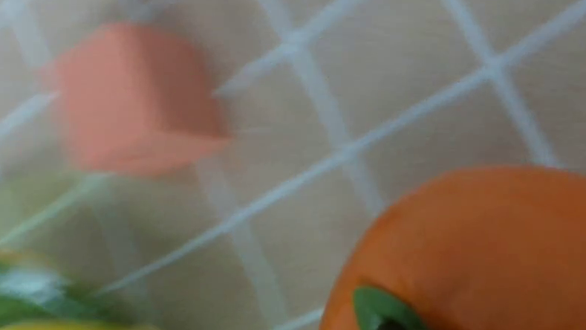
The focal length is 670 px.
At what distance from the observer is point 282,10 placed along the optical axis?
0.808 feet

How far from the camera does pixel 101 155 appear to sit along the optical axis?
0.234 metres

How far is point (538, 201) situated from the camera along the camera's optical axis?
103mm

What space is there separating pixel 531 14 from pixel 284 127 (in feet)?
0.295

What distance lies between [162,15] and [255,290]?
114 millimetres

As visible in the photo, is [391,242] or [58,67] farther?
[58,67]

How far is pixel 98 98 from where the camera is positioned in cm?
23.6

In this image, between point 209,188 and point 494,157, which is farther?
point 209,188

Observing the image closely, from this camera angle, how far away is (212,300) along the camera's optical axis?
25.4 cm

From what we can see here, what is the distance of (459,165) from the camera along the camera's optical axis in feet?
0.697

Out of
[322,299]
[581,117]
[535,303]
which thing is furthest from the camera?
[322,299]

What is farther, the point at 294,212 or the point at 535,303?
the point at 294,212

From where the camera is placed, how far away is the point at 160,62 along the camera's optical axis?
24.0 cm

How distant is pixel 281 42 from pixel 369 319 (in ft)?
0.502

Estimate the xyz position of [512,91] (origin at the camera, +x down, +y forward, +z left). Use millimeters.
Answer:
(-22, 205, -67)

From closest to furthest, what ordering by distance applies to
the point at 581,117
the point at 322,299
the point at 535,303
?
1. the point at 535,303
2. the point at 581,117
3. the point at 322,299

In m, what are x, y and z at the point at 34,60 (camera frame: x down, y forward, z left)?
(-0.045, 0.298, 0.111)

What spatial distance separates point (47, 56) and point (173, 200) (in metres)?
0.087

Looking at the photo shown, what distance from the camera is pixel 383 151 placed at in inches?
8.86

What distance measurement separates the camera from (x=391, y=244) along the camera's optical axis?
11.2cm

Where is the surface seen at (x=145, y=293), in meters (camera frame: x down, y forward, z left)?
(0.052, 0.269, 0.059)

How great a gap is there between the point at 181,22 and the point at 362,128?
8.7 centimetres

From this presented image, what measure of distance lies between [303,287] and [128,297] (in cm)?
8.0
